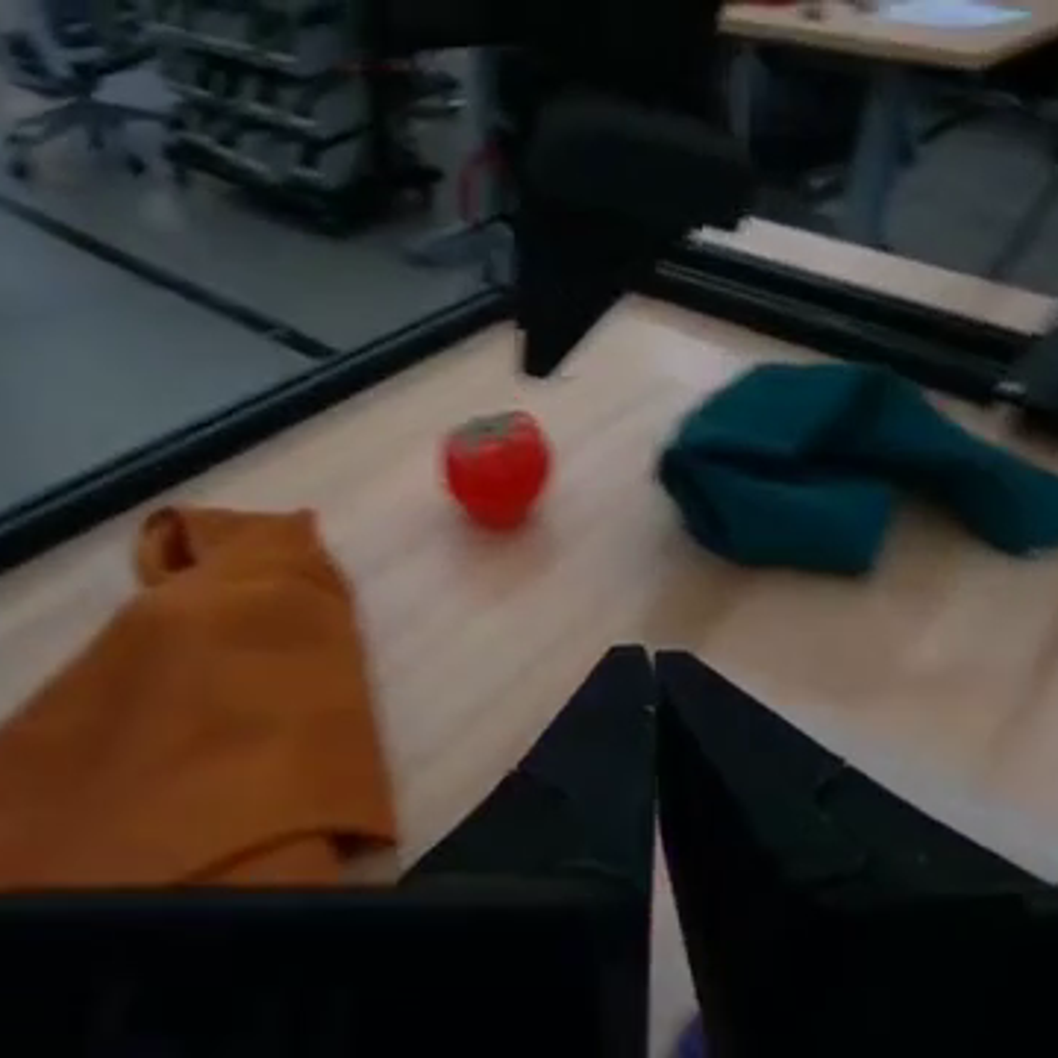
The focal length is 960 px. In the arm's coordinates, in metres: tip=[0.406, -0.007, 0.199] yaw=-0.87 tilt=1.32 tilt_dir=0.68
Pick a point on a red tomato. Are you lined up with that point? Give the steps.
Red tomato: pixel (492, 445)
Where the gripper would land, going straight down: below the image
Gap right in the image ≈ -0.033 m
Gap up in the image ≈ 0.311 m
Image right, in the arm's axes = (cos(yaw), sin(yaw)) = (cos(-0.87), sin(-0.87)) = (0.645, -0.764)
Image up, in the arm's axes = (-sin(yaw), cos(yaw)) = (0.764, 0.645)
Move = gap right × image right + gap up × image up = -0.033 × (0.645, -0.764) + 0.311 × (0.764, 0.645) = (0.216, 0.226) m
Target = tip + move = (0.406, -0.007) + (0.216, 0.226) = (0.622, 0.219) m
Length of the move = √(0.216² + 0.226²) = 0.313 m
Lined up (within 0.02 m)? 0.313 ≥ 0.02, so no
